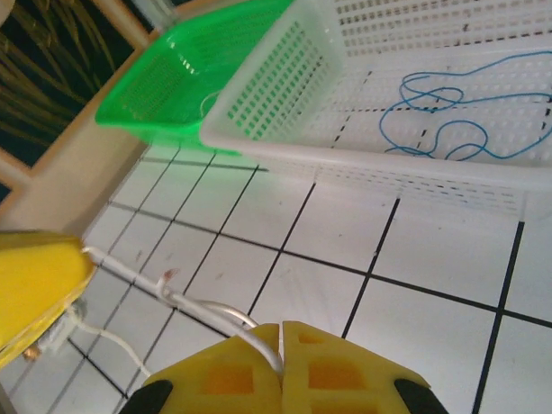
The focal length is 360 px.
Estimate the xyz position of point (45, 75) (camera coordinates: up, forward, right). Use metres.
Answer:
(0.226, 0.604, -0.396)

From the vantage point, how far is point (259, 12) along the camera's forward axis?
54.8cm

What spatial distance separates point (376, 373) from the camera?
0.065m

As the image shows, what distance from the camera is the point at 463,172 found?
203 millimetres

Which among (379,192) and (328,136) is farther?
(328,136)

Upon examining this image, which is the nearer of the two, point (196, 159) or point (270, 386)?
point (270, 386)

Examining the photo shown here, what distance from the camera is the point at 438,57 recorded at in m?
0.407

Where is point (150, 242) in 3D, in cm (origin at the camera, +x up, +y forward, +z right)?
(-5.0, 49.8, -17.6)

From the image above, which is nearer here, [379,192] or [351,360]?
[351,360]

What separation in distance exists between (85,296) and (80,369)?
0.368 feet

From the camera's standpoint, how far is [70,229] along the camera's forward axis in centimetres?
66.4

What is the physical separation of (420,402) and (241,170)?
1.454ft

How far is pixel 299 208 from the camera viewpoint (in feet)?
1.295

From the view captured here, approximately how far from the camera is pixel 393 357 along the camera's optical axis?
26.2 cm

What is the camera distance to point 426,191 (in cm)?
27.7

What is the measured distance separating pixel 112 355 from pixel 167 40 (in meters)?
0.574

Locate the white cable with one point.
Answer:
(169, 293)

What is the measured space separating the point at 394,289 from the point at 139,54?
0.683 metres
